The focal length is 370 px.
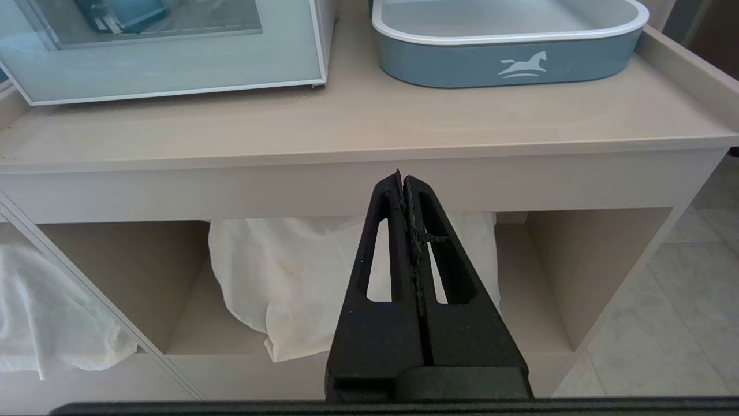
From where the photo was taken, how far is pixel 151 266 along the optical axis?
28.62 inches

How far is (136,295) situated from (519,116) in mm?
698

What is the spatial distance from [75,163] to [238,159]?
0.178 metres

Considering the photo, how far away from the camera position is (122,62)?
0.438 meters

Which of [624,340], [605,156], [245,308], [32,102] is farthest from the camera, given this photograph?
[624,340]

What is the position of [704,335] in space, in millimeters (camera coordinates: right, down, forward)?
(1000, 386, 1115)

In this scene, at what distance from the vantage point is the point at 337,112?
1.436 feet

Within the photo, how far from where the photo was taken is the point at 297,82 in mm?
460

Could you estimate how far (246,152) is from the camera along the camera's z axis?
39.1 cm

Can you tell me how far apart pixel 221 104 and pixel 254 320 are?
0.459m

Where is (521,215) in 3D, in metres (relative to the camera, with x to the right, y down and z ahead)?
(0.374, 0.023, 0.927)

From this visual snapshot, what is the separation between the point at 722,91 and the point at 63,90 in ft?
2.418

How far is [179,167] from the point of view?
0.400 meters

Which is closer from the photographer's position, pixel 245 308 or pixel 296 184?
pixel 296 184

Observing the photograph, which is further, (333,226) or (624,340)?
(624,340)

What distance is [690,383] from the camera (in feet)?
3.381

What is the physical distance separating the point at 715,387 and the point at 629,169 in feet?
3.363

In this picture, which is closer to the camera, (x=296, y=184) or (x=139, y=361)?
(x=296, y=184)

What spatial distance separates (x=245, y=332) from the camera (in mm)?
779

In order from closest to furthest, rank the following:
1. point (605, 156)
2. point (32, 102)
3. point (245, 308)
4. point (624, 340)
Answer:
point (605, 156) < point (32, 102) < point (245, 308) < point (624, 340)

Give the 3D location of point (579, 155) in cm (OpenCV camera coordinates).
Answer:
(21.5, -5.2, 38.5)

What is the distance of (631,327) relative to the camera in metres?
1.135

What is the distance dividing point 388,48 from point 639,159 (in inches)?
12.14
